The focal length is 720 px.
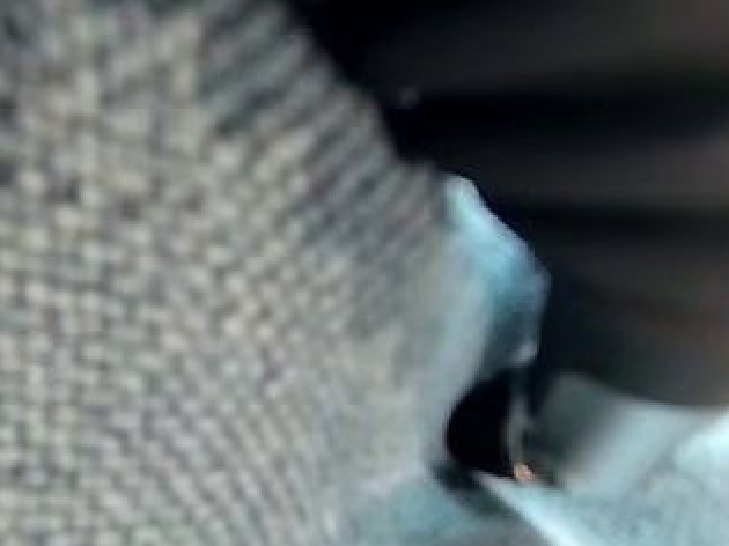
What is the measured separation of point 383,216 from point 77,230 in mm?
33

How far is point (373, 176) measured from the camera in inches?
3.15

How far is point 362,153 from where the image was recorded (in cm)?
7.9

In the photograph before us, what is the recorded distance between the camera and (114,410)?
0.208 feet

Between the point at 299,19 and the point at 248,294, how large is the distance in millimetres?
25

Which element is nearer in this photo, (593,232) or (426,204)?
(593,232)

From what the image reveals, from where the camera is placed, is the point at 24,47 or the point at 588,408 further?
the point at 588,408

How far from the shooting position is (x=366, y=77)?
73 millimetres

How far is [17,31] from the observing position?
2.27 inches

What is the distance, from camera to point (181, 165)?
0.07m

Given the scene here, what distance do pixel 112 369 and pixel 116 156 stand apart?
0.060ft

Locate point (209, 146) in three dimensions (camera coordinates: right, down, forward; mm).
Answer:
(-14, -11, 68)

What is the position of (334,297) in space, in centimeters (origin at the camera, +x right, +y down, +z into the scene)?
(-0.3, 0.3, 7.9)

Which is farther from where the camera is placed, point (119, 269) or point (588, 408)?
point (588, 408)

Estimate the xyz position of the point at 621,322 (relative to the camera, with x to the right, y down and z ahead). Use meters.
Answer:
(0.024, 0.005, 0.073)

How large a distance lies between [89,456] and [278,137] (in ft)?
0.12

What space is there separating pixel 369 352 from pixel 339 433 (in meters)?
0.01

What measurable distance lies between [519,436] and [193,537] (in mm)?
46

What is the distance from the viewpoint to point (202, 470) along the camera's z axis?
70 mm

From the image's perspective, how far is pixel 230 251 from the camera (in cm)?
7.0

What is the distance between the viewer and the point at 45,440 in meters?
0.06
